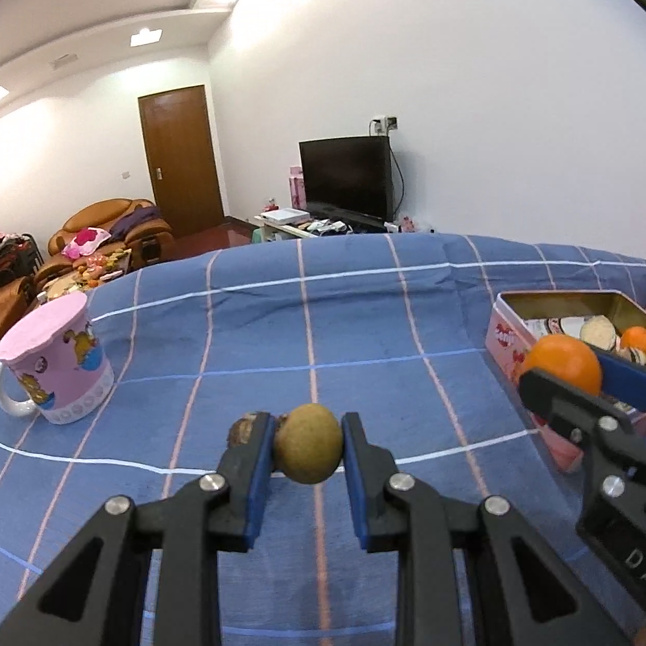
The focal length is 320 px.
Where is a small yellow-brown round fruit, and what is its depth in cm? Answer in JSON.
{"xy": [308, 444], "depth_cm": 10.0}
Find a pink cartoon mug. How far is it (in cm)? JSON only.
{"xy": [58, 359], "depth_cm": 18.5}
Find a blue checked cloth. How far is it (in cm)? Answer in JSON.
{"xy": [367, 309], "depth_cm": 27.1}
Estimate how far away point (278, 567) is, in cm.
12.1
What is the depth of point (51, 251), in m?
2.595
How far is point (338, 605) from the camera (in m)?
0.103
